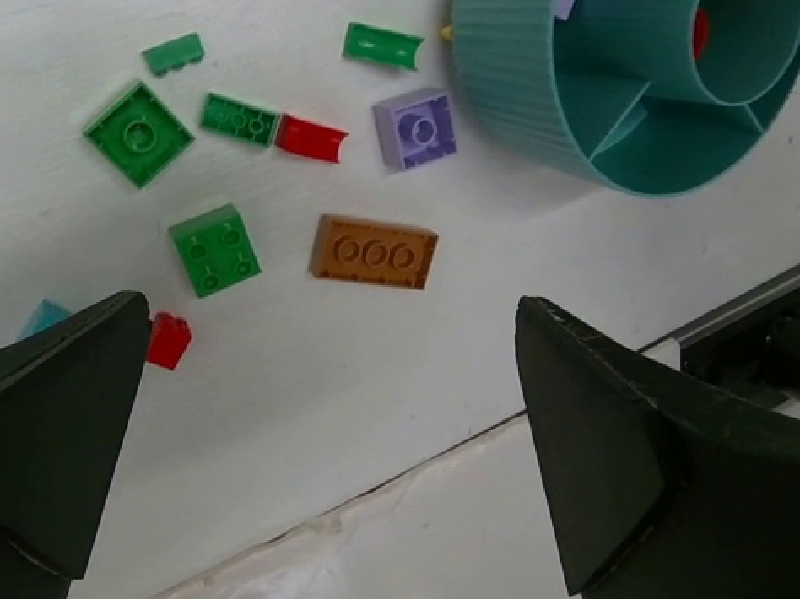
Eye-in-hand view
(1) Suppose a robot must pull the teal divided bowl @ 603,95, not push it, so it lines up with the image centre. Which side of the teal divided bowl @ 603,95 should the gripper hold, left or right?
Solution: left
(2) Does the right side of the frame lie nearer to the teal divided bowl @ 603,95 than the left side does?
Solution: yes
